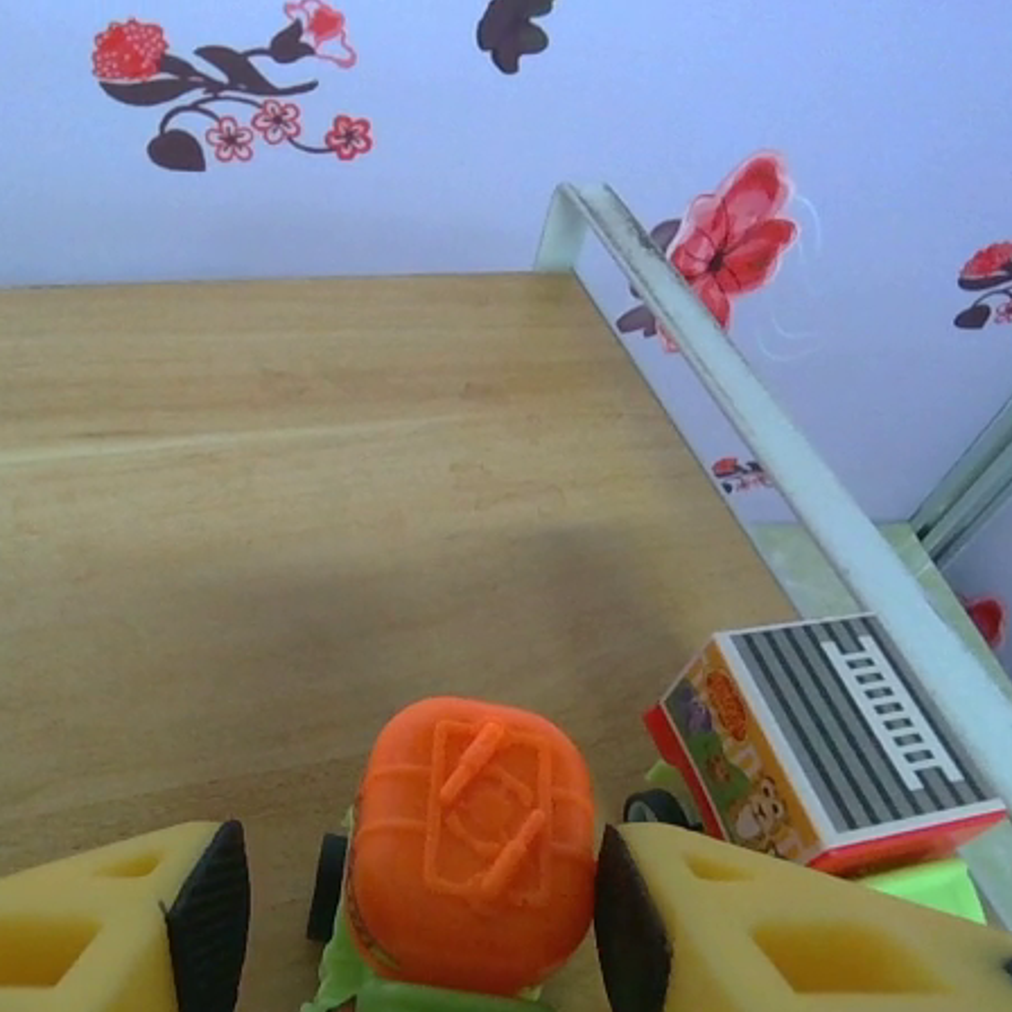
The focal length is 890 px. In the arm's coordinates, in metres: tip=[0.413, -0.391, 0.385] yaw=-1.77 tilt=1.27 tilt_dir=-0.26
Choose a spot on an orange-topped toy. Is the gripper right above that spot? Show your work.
Orange-topped toy: pixel (470, 855)
Spot straight below the gripper: (423, 809)
Gap right in the picture ≈ 0.004 m
Gap up in the picture ≈ -0.007 m
Picture right, in the arm's axes = (cos(yaw), sin(yaw)) = (cos(-1.77), sin(-1.77)) = (-0.198, -0.980)
Picture up, in the arm's axes = (-sin(yaw), cos(yaw)) = (0.980, -0.198)
Move = gap right × picture right + gap up × picture up = 0.004 × (-0.198, -0.980) + (-0.007) × (0.980, -0.198) = (-0.008, -0.003) m
Goal = tip + move = (0.413, -0.391) + (-0.008, -0.003) = (0.405, -0.394) m
Length of the move = √((-0.008)² + (-0.003)²) = 0.009 m
Lined up (within 0.02 m)? 0.009 < 0.02, so yes
